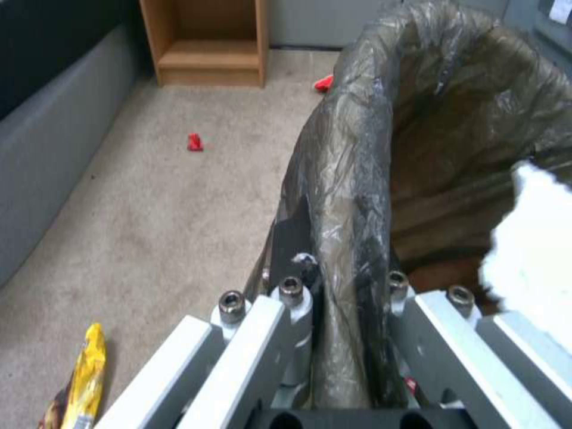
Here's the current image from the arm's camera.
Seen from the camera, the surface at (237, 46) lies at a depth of 112 centimeters.
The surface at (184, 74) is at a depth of 105 centimeters.
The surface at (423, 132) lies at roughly 20 centimeters from the camera.
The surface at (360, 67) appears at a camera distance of 13 centimeters.
